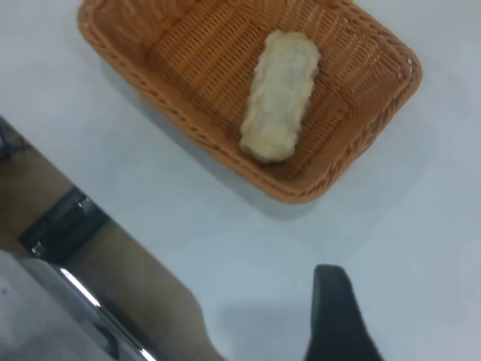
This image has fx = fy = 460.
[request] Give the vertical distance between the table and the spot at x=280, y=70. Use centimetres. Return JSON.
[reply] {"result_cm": 5.6}
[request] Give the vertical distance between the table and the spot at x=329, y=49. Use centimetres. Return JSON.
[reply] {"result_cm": 3.7}
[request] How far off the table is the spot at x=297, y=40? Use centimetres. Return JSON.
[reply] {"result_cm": 5.4}
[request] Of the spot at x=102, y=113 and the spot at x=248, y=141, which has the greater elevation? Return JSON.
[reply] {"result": "spot at x=248, y=141"}
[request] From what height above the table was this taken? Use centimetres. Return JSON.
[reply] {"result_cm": 48.0}
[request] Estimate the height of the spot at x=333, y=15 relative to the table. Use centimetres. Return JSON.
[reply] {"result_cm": 7.0}
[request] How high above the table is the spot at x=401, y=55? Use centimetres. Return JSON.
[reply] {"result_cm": 8.9}
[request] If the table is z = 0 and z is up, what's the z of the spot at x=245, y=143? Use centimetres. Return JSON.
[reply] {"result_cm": 4.6}
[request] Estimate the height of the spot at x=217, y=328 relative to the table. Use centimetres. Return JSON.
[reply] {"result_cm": 0.0}
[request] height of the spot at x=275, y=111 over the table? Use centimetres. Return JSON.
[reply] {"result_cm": 5.7}
